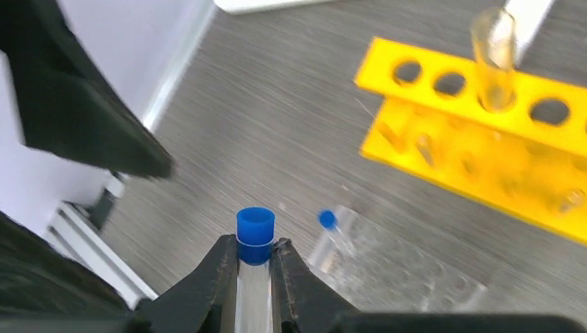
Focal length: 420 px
range to the spot at (480, 151) (cm) ... 36
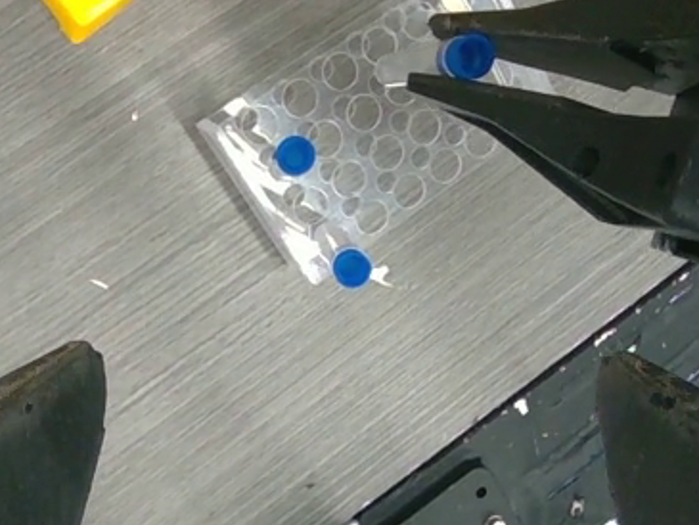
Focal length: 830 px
range to the spot at (355, 524) (cm) ... 41
